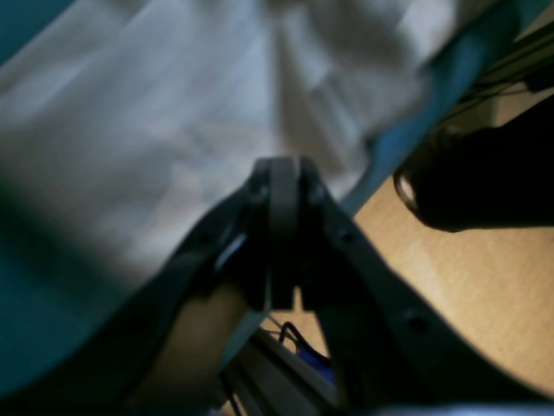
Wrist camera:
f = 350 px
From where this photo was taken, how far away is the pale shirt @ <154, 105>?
19 cm

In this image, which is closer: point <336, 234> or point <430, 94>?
Point <336, 234>

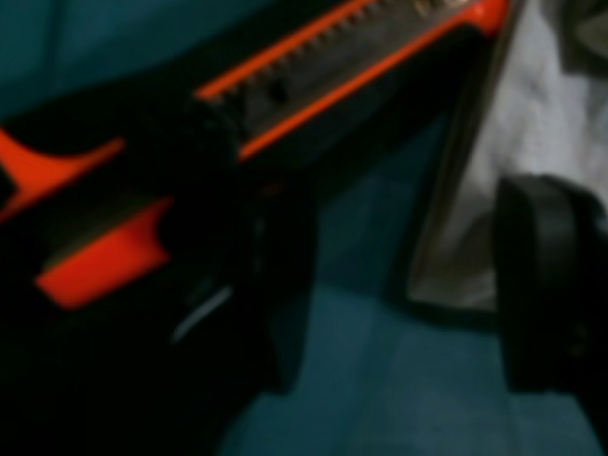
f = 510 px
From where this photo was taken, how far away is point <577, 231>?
7 cm

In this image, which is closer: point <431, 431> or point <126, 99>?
Point <126, 99>

